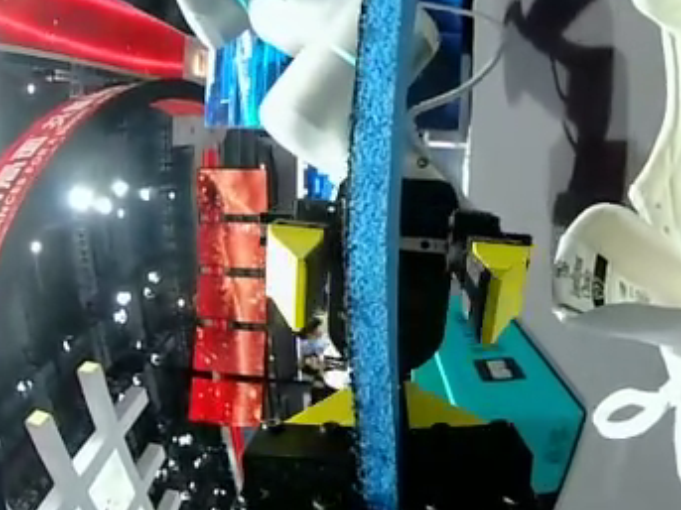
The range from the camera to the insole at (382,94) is six centimetres.
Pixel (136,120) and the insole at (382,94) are six hundred sixty-five centimetres apart.
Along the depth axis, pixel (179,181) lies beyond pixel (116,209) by one hundred thirteen centimetres.
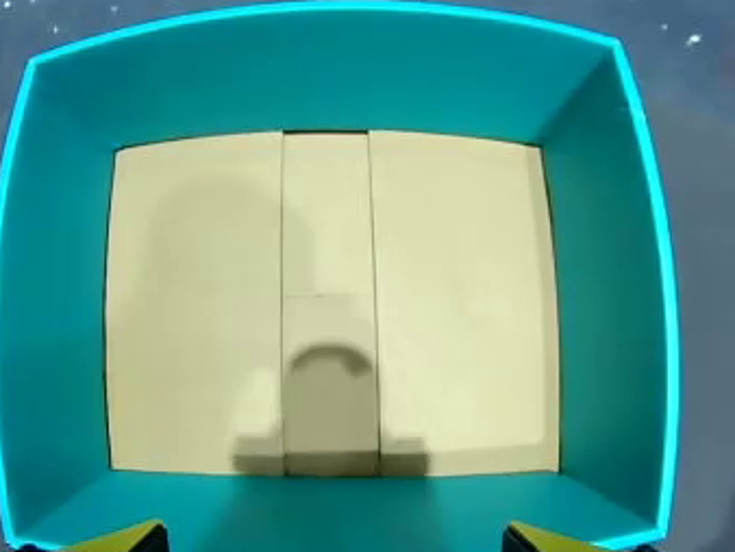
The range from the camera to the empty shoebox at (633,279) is twenty-four centimetres.
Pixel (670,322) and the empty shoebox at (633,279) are four centimetres apart.
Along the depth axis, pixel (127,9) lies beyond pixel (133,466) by eight centimetres.
